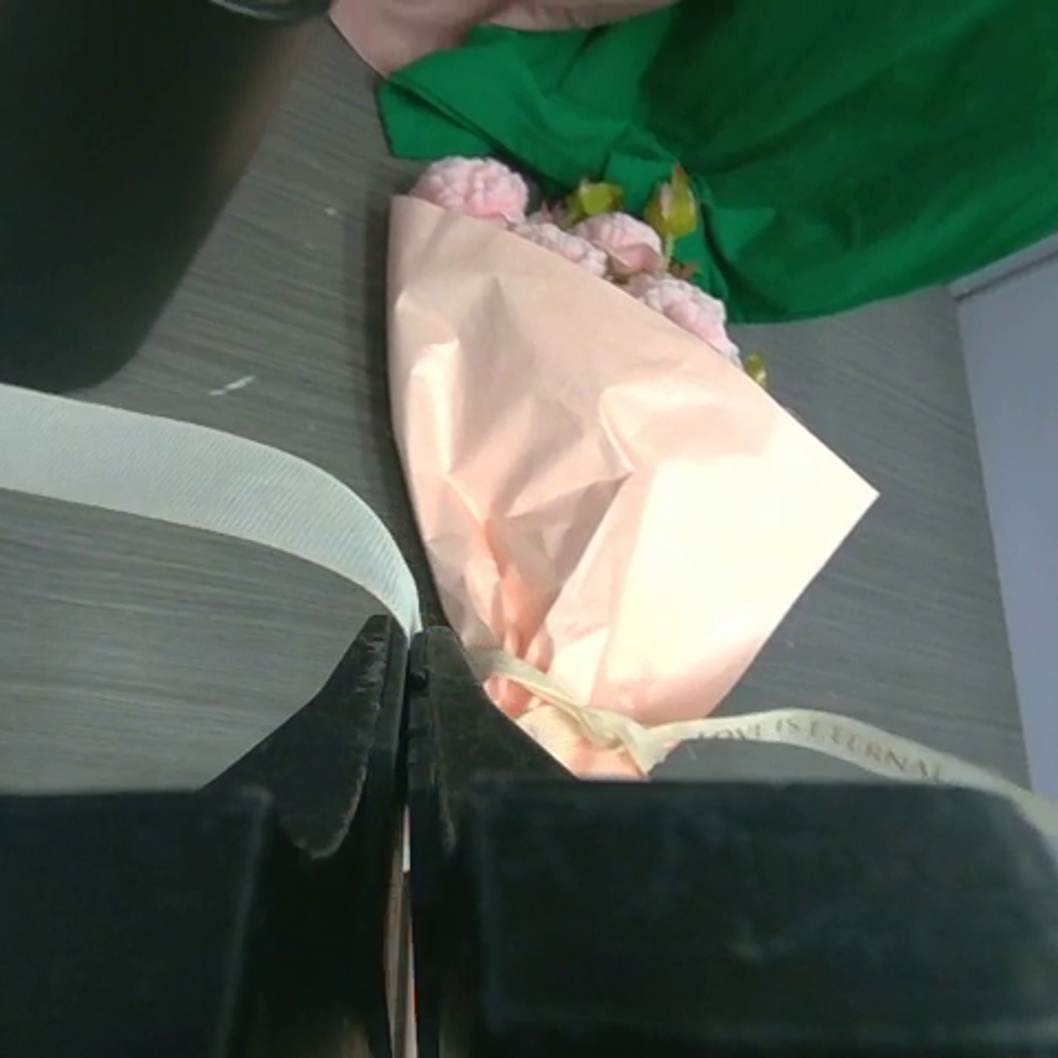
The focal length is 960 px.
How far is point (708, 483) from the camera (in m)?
0.472
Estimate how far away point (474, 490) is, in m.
0.463
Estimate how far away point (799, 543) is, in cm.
48.7
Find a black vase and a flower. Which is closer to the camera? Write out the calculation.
Black vase: pixel (117, 93), depth: about 25.1 cm
Flower: pixel (474, 186), depth: about 48.4 cm
Comparison: 25.1 < 48.4
Closer: black vase
